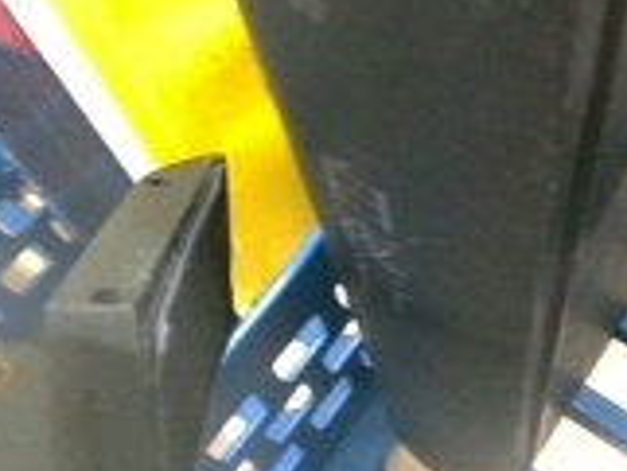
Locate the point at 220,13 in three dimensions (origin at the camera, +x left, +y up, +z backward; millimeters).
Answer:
(17, 40, -152)

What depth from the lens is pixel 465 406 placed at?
132 mm

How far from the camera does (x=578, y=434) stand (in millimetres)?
198

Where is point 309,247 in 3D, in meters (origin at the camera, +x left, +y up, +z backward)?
(0.000, -0.002, -0.133)

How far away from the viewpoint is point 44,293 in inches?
8.88

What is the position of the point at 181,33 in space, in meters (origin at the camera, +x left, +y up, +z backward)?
(0.023, 0.036, -0.150)

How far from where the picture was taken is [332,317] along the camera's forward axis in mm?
157

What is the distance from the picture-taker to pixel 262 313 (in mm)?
122

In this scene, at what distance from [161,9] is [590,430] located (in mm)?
135

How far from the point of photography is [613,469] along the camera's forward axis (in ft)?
0.636

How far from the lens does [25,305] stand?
222mm

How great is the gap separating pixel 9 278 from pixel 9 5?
3.56 inches

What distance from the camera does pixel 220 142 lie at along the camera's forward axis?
17.5cm

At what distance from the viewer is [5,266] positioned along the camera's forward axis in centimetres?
20.8
